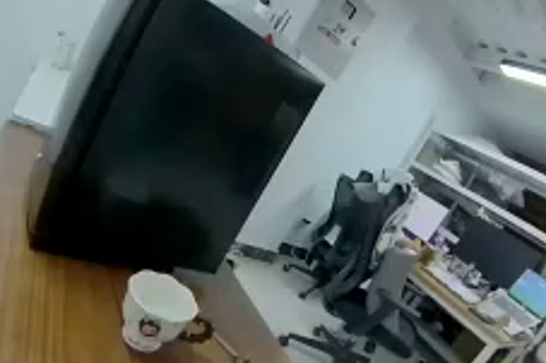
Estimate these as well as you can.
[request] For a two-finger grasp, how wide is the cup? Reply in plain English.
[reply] Side to side, the width of the cup is about 106 mm.
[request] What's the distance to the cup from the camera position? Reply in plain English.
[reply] From the look of it, the cup is 458 mm from the camera.
